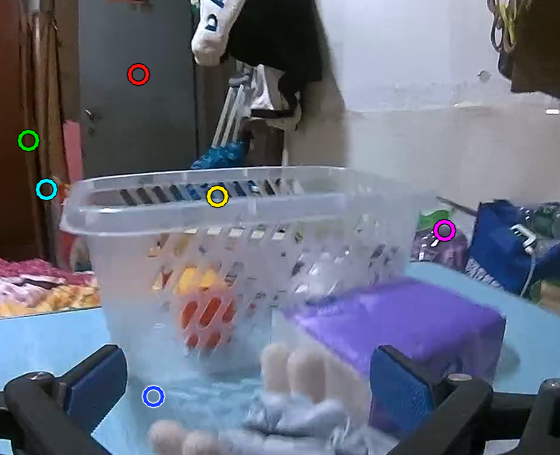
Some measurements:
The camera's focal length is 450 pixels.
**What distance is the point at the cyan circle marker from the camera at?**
Roughly 2.39 metres.

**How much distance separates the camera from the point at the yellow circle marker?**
Roughly 0.46 metres.

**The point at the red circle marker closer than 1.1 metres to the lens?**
Nope.

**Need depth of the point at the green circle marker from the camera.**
Roughly 2.16 metres.

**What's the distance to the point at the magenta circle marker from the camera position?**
Roughly 1.09 metres.

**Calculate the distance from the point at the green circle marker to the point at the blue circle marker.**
Roughly 2.35 metres.

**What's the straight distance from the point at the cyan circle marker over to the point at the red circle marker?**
Roughly 0.91 metres.

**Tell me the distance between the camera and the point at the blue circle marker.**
Roughly 0.28 metres.

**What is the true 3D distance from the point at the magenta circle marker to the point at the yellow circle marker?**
Roughly 0.80 metres.

